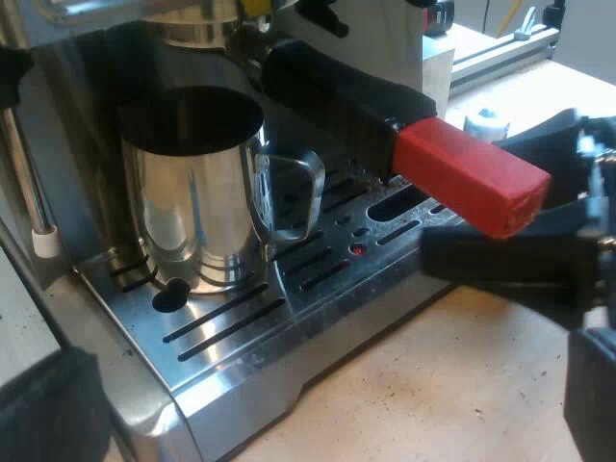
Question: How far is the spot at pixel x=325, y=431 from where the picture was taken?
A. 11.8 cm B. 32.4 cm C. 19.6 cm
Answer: B

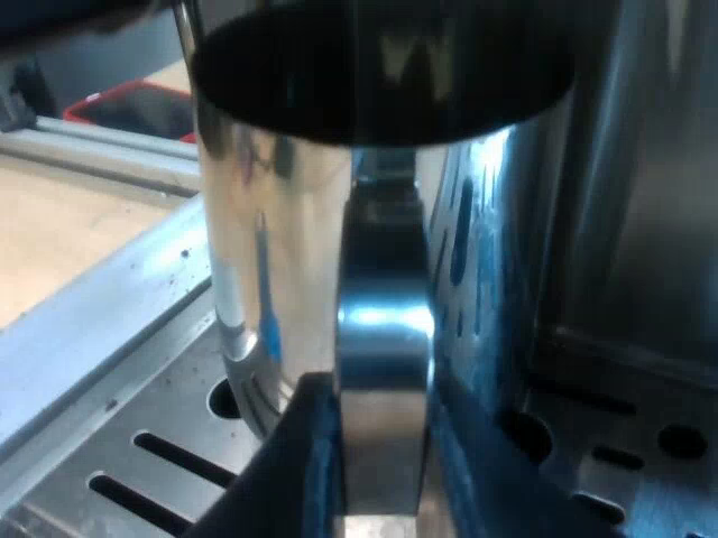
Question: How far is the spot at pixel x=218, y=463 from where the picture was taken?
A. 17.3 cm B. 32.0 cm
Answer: A

